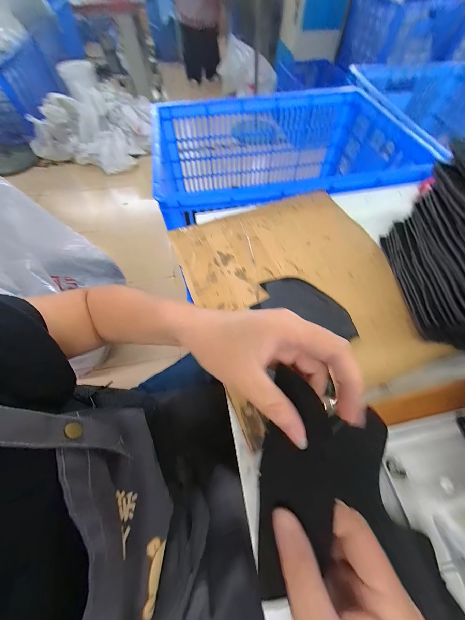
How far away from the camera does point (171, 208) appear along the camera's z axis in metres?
0.495

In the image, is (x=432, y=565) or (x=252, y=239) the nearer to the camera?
(x=432, y=565)

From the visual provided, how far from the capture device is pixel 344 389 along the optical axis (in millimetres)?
136

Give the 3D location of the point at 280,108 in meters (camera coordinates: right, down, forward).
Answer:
(0.160, -0.668, 0.756)

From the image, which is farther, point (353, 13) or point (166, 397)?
point (353, 13)

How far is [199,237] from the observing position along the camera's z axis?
17.21 inches

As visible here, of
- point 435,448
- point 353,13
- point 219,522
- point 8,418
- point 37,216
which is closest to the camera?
point 8,418

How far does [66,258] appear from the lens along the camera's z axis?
858 mm

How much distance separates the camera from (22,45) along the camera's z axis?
1.667m

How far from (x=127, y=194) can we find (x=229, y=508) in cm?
211.8

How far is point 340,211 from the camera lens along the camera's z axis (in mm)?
461

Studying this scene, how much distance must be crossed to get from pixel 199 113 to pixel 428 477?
0.988 meters

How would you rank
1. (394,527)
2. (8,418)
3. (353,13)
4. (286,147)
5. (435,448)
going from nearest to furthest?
(8,418), (394,527), (435,448), (286,147), (353,13)

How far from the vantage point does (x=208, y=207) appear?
50.2 cm

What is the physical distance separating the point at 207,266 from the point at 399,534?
0.390 m

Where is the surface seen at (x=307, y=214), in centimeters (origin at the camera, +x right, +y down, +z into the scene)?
(15.0, -19.0, 45.3)

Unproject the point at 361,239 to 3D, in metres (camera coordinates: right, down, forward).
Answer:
(0.247, -0.134, 0.434)

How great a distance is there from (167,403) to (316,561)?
35.1 centimetres

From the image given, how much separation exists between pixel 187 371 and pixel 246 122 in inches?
31.39

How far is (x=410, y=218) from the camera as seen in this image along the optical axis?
37.8 centimetres

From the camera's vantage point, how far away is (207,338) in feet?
0.535

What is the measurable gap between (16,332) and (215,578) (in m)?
0.448

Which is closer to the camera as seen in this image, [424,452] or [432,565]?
[432,565]
